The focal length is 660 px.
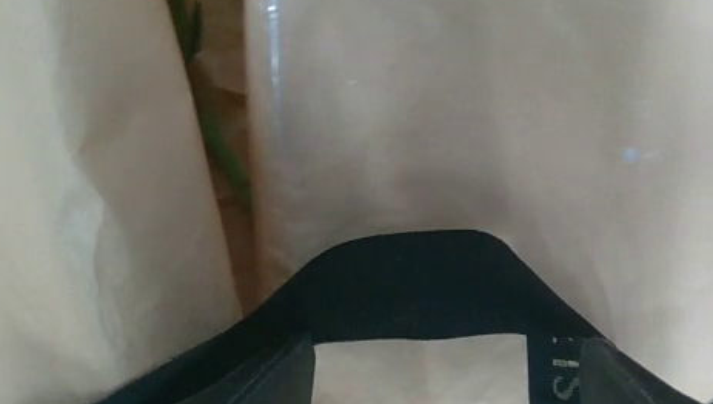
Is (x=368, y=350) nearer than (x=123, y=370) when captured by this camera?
No

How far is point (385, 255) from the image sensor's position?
165 mm

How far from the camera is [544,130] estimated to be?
159mm

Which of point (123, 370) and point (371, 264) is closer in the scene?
point (123, 370)

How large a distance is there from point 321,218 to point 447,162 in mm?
34

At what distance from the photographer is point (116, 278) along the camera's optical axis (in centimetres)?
13.7

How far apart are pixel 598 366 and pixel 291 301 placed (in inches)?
2.90

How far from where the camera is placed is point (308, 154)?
16.1 centimetres

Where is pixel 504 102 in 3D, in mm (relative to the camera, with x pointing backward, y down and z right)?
(-158, -24, 36)

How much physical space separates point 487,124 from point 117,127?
8.0 cm

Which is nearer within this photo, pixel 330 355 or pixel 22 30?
pixel 22 30

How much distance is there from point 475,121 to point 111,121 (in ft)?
0.26

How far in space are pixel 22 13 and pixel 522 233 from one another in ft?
0.37

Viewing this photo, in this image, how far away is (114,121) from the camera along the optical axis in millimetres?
136

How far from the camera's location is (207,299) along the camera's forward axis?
5.90 inches

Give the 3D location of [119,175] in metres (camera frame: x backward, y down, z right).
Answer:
(-0.136, -0.005, -0.045)

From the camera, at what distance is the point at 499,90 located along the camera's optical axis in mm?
157

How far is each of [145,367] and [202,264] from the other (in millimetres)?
24

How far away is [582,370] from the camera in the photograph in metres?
0.14

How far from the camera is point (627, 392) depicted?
0.10 m

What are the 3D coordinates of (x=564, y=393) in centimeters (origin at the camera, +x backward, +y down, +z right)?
(-16.2, 5.0, 5.4)
